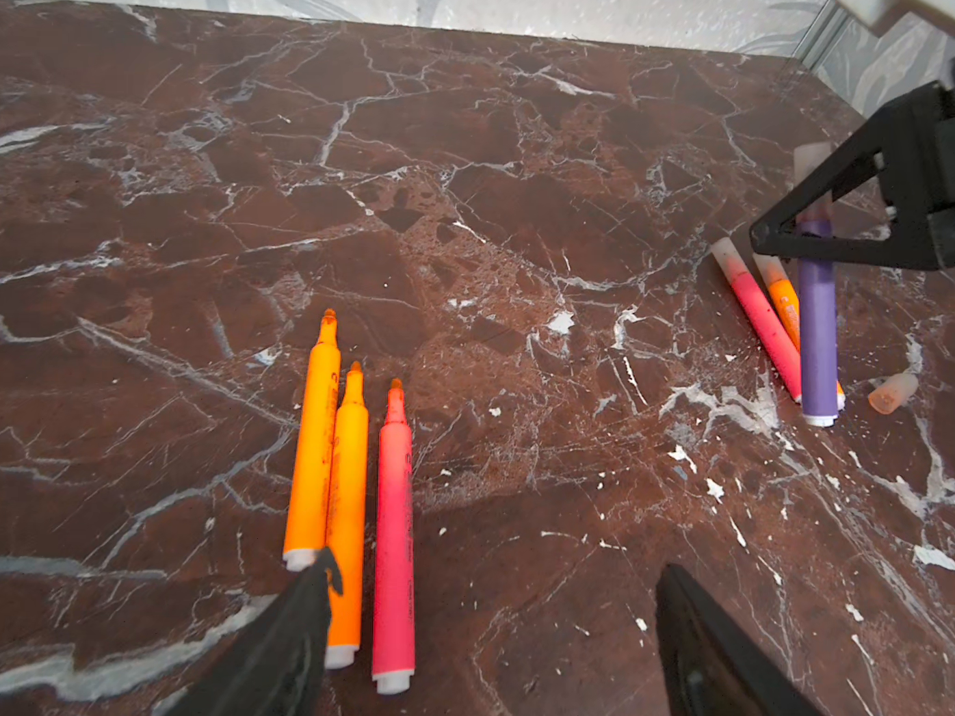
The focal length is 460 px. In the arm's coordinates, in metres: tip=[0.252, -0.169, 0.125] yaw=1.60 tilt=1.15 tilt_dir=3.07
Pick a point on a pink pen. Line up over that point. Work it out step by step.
Pink pen: pixel (393, 598)
Where the gripper would land: (426, 658)
Gap right in the image ≈ -0.016 m
Gap up in the image ≈ 0.016 m
Image right, in the arm's axes = (cos(yaw), sin(yaw)) = (cos(1.60), sin(1.60)) = (-0.029, 1.000)
Image up, in the arm's axes = (-sin(yaw), cos(yaw)) = (-1.000, -0.029)
Move = gap right * image right + gap up * image up = -0.016 * (-0.029, 1.000) + 0.016 * (-1.000, -0.029) = (-0.016, -0.016) m
Goal = tip + move = (0.252, -0.169) + (-0.016, -0.016) = (0.236, -0.185) m
Length of the move = sqrt((-0.016)^2 + (-0.016)^2) = 0.023 m
Lined up before the move (within 0.02 m)? 0.023 >= 0.02, so no
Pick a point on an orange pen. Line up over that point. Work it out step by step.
Orange pen: pixel (352, 418)
Where the gripper would land: (426, 658)
Gap right in the image ≈ -0.042 m
Gap up in the image ≈ 0.086 m
Image right, in the arm's axes = (cos(yaw), sin(yaw)) = (cos(1.60), sin(1.60)) = (-0.029, 1.000)
Image up, in the arm's axes = (-sin(yaw), cos(yaw)) = (-1.000, -0.029)
Move = gap right * image right + gap up * image up = -0.042 * (-0.029, 1.000) + 0.086 * (-1.000, -0.029) = (-0.085, -0.044) m
Goal = tip + move = (0.252, -0.169) + (-0.085, -0.044) = (0.167, -0.213) m
Length of the move = sqrt((-0.085)^2 + (-0.044)^2) = 0.096 m
Lined up before the move (within 0.02 m)? 0.096 >= 0.02, so no
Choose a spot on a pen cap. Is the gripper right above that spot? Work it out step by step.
Pen cap: pixel (726, 253)
Where the gripper would land: (426, 658)
Gap right in the image ≈ 0.211 m
Gap up in the image ≈ 0.245 m
Image right, in the arm's axes = (cos(yaw), sin(yaw)) = (cos(1.60), sin(1.60)) = (-0.029, 1.000)
Image up, in the arm's axes = (-sin(yaw), cos(yaw)) = (-1.000, -0.029)
Move = gap right * image right + gap up * image up = 0.211 * (-0.029, 1.000) + 0.245 * (-1.000, -0.029) = (-0.251, 0.204) m
Goal = tip + move = (0.252, -0.169) + (-0.251, 0.204) = (0.001, 0.035) m
Length of the move = sqrt((-0.251)^2 + 0.204^2) = 0.323 m
Lined up (within 0.02 m)? 0.323 >= 0.02, so no
